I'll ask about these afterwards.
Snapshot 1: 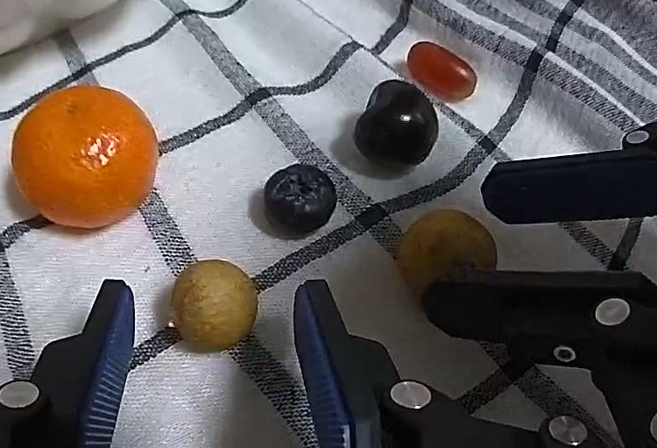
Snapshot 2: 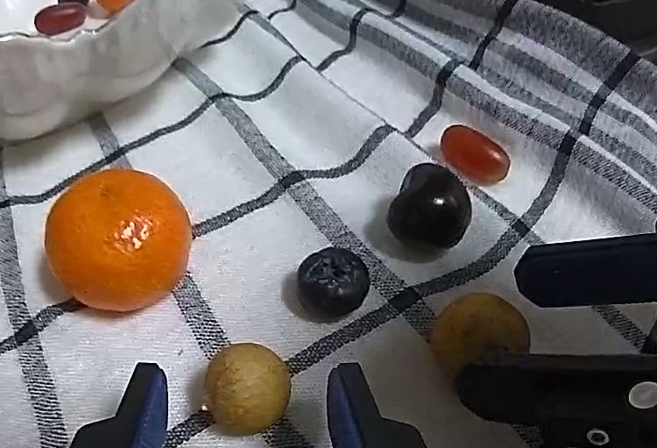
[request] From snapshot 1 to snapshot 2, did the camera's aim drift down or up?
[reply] Up.
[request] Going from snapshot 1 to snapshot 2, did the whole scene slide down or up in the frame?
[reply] Down.
